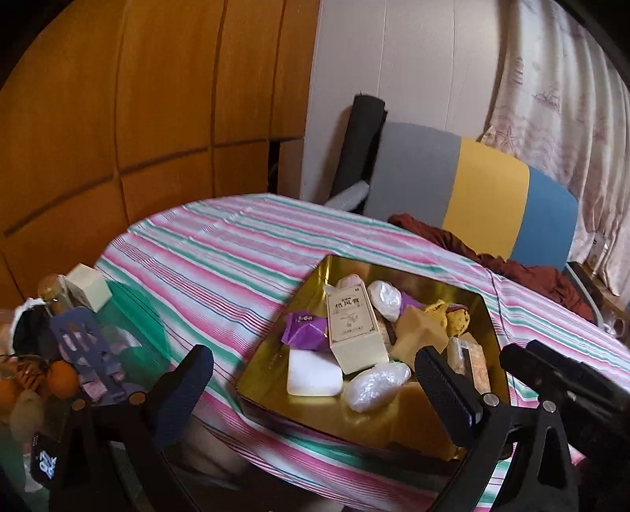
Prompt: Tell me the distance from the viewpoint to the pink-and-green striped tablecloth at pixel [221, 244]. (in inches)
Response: 19.0

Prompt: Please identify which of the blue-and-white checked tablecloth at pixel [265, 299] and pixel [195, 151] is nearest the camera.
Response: can't see any blue-and-white checked tablecloth

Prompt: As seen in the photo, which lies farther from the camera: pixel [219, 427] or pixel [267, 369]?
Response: pixel [267, 369]

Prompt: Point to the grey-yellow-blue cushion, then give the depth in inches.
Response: [484, 189], 32.4in

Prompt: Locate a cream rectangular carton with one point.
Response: [354, 329]

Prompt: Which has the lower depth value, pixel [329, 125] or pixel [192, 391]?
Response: pixel [192, 391]

